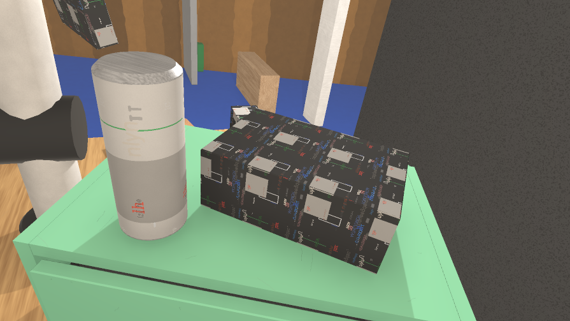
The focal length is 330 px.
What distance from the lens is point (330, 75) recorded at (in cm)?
244.8

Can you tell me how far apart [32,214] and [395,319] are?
47.9 cm

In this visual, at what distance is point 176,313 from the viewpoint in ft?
0.79

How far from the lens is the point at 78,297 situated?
0.25m

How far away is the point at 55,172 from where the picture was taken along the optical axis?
0.39m

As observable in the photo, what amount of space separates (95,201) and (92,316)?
0.09m

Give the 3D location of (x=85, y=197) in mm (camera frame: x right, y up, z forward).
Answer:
(-176, -32, 287)

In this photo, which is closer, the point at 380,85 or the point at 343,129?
the point at 380,85

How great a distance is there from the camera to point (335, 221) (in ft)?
0.82

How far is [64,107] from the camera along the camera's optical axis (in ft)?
1.20

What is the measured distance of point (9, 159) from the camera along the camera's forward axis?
0.36 metres

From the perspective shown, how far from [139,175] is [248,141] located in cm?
9.8

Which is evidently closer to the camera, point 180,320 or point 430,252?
point 180,320

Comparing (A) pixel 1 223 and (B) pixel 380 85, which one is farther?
(B) pixel 380 85

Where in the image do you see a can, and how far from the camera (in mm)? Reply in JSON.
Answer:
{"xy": [144, 140], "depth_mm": 206}

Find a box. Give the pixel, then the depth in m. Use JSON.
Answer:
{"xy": [307, 185], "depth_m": 0.244}

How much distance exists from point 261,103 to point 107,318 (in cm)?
246.8

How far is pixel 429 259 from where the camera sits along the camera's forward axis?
11.05 inches

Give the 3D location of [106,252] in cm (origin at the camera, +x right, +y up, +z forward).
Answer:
(-13.3, -6.8, 24.2)
